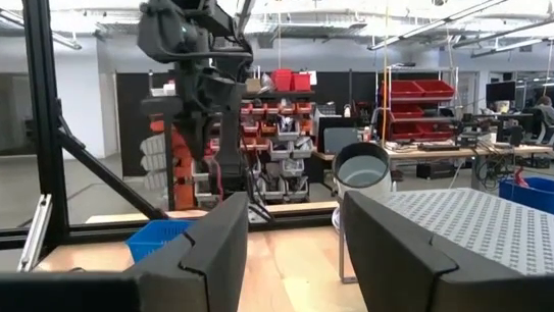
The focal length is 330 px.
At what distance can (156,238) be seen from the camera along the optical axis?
24.04 inches

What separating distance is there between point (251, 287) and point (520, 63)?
615.5 centimetres

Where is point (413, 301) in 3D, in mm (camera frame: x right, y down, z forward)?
(27, 29, 67)

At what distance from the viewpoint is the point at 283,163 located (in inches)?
92.02

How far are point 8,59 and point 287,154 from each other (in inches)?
171.11

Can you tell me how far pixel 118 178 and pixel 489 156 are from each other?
2841 millimetres

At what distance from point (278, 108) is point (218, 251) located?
228.3 cm

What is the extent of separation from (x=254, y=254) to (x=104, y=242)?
31.9 centimetres

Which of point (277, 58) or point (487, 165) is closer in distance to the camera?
point (487, 165)

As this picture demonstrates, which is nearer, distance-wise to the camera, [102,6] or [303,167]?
[303,167]

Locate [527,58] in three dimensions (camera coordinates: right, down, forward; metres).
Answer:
(3.808, -1.484, 5.102)

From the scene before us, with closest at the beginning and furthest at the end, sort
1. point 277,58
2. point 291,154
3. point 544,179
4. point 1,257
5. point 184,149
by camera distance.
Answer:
point 1,257 → point 291,154 → point 184,149 → point 544,179 → point 277,58

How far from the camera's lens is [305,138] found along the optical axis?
2.359 meters

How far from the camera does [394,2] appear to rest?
4.555 metres

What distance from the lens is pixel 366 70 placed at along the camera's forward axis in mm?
4957

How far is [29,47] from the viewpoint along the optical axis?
0.589m

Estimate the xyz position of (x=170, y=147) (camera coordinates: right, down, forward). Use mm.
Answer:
(-844, -69, 2579)

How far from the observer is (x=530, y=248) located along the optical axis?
0.313 m

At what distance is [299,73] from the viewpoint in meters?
2.373

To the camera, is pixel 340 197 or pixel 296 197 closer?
pixel 340 197

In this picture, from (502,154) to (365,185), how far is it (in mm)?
2448

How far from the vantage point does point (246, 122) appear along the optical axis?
7.804 ft

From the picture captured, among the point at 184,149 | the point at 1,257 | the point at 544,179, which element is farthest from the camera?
the point at 544,179
